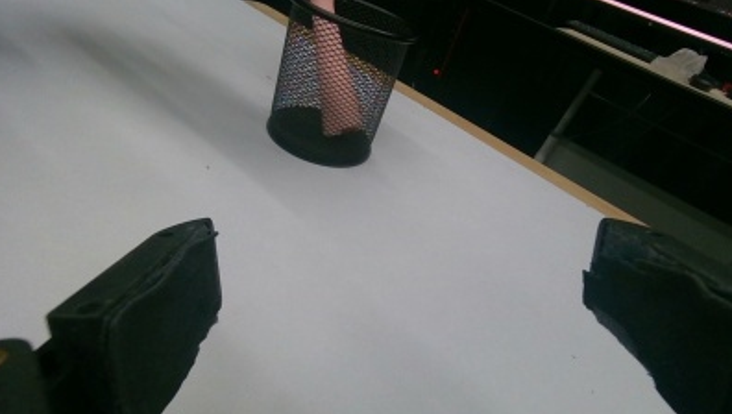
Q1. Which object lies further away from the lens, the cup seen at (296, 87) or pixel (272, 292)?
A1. cup seen at (296, 87)

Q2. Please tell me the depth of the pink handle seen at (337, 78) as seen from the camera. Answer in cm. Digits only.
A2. 25.4

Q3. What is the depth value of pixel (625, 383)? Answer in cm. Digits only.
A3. 21.2

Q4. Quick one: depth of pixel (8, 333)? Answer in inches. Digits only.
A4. 5.4

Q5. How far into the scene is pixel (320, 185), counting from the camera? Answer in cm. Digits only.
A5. 26.7

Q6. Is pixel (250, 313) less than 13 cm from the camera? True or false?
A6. False.

